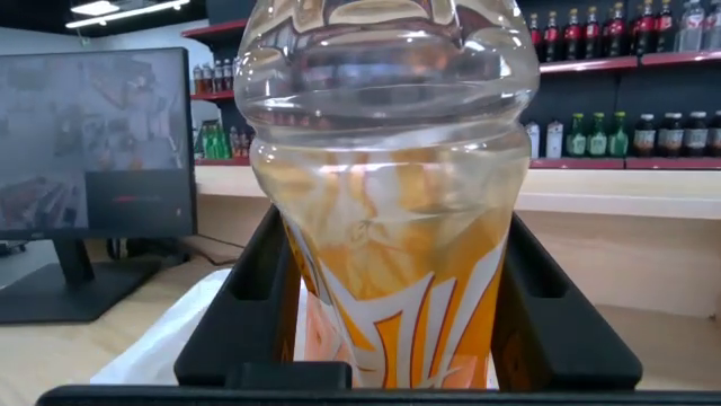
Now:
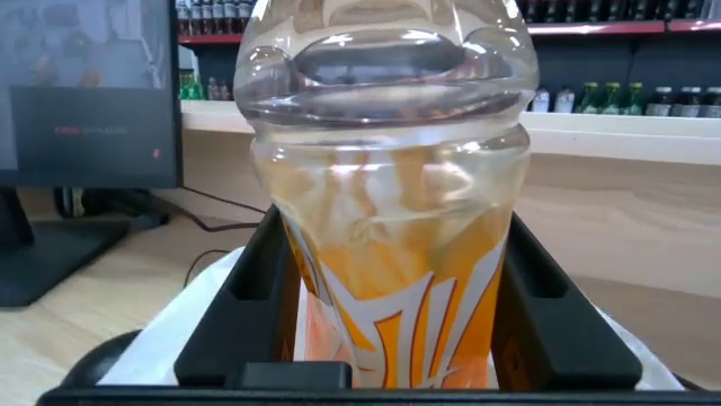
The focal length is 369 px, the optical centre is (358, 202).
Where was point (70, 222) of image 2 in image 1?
[118, 262]
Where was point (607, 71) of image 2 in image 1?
[595, 101]
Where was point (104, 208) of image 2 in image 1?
[142, 251]
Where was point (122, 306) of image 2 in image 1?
[155, 320]
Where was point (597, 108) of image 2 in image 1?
[586, 137]
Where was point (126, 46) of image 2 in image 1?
[159, 142]
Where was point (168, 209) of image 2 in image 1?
[188, 250]
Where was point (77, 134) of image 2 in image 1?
[126, 202]
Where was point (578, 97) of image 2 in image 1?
[567, 127]
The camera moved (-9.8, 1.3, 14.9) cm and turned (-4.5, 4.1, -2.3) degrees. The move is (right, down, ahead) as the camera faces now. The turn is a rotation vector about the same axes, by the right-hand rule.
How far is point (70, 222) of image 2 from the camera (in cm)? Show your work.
Same point in image 1: (118, 262)
Lens distortion: small
Corrected for the turn = (118, 262) rotated by (4.5, -4.1, 2.3) degrees = (79, 224)
Disparity in x = 79 - 70 = 9 px, too small to triangulate
Depth: about 52.0 cm
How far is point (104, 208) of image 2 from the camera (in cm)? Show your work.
Same point in image 1: (142, 251)
Lens distortion: small
Corrected for the turn = (142, 251) rotated by (4.5, -4.1, 2.3) degrees = (105, 214)
Disparity in y = 214 - 208 = 6 px, too small to triangulate
Depth: about 56.0 cm
